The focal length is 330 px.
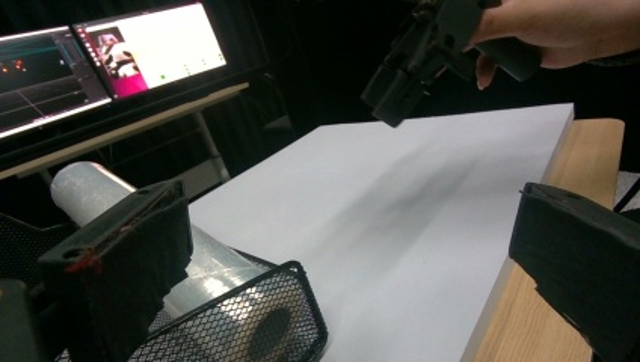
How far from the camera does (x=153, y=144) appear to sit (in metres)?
1.936

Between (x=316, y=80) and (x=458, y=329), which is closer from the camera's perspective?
(x=458, y=329)

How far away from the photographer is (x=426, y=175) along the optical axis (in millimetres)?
414

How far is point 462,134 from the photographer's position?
0.504m

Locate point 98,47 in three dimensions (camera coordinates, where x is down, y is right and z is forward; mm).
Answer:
(-629, -1038, 1524)

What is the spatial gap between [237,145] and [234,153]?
0.192 ft

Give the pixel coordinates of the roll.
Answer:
[92, 190]

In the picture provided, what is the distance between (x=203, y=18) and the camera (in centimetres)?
177.0

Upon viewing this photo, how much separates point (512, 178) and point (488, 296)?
17.5cm

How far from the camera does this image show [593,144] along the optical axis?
39.1 centimetres

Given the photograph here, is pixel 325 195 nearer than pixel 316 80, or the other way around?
pixel 325 195

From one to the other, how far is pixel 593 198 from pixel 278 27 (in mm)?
1396

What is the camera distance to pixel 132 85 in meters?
1.619

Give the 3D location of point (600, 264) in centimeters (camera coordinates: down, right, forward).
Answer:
(1.6, 5.5, 6.4)

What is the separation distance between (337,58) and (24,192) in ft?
5.054

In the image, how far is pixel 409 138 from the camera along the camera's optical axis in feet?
1.838

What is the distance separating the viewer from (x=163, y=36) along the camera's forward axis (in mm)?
1670

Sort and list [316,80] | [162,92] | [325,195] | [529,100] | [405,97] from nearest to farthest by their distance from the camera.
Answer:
[405,97]
[325,195]
[529,100]
[316,80]
[162,92]
